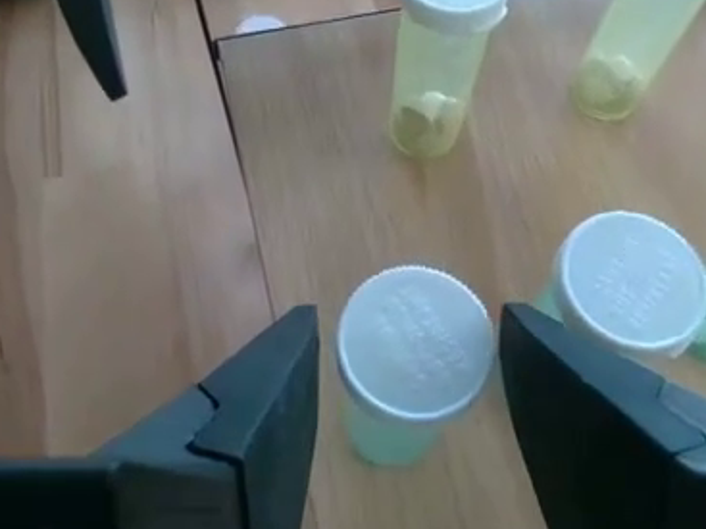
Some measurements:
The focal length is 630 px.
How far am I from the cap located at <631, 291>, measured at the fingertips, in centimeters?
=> 3.6
